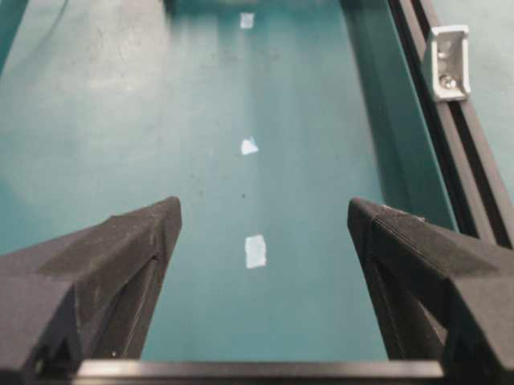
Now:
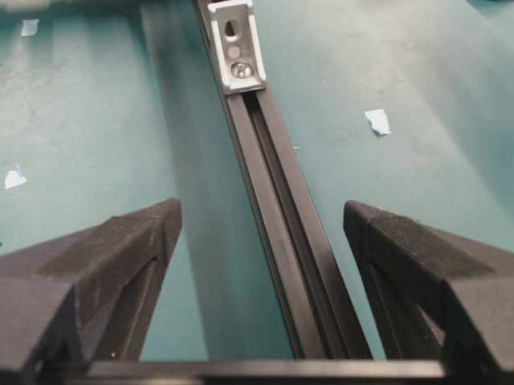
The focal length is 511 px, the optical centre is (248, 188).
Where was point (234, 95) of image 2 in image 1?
[441, 102]
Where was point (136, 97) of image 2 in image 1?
[340, 90]
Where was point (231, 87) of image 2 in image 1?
[440, 96]
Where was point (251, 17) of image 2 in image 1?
[465, 41]
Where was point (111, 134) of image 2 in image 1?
[321, 120]
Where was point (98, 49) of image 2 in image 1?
[305, 45]
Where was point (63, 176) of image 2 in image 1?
[286, 151]
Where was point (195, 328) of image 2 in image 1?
hidden
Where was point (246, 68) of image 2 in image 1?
[452, 81]
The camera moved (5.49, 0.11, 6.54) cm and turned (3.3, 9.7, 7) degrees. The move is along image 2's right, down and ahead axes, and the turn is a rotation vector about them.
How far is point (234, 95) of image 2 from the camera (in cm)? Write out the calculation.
In image 1: (441, 102)
Lens distortion: small
Without the rotation = (441, 102) rotated by (-3.3, -9.7, -7) degrees = (337, 119)
Shift in x = 337 − 234 = 103 px
Pixels from centre = 337 − 248 = 89 px
Depth = (focal length × move right − pixels from centre × move ahead) ÷ shift = (511 × 5.49 − 89 × 6.54) ÷ 103 = (2805.39 − 582.06) ÷ 103 = 2223.33 ÷ 103 = 21.6 cm
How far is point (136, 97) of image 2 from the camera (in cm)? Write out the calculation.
In image 1: (340, 90)
Lens distortion: small
Without the rotation = (340, 90) rotated by (-3.3, -9.7, -7) degrees = (242, 116)
Shift in x = 242 − 136 = 106 px
Pixels from centre = 242 − 248 = -6 px
Depth = (focal length × move right − pixels from centre × move ahead) ÷ shift = (511 × 5.49 − (-6) × 6.54) ÷ 106 = (2805.39 − (-39.24)) ÷ 106 = 2844.63 ÷ 106 = 26.8 cm
